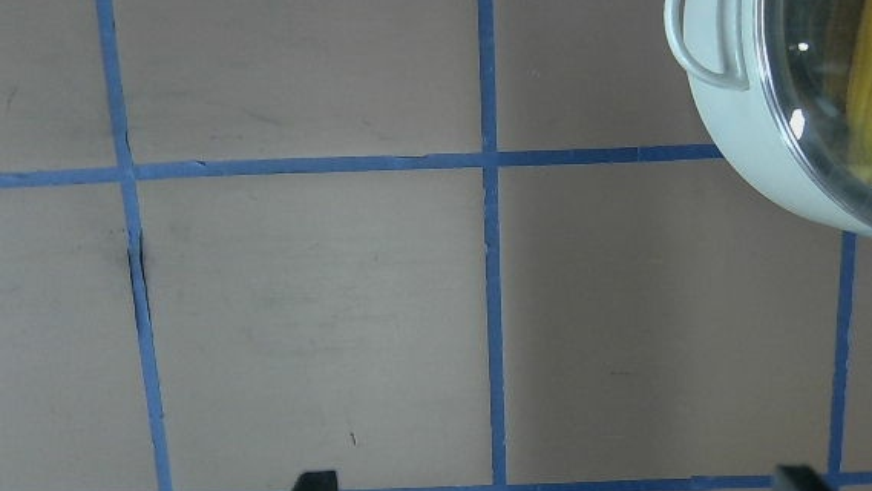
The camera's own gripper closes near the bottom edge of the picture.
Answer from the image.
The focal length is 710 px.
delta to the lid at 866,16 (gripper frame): Right by 18.9 cm, then up by 14.9 cm, then forward by 23.8 cm.
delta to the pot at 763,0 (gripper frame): Right by 11.0 cm, then up by 14.3 cm, then forward by 17.6 cm.
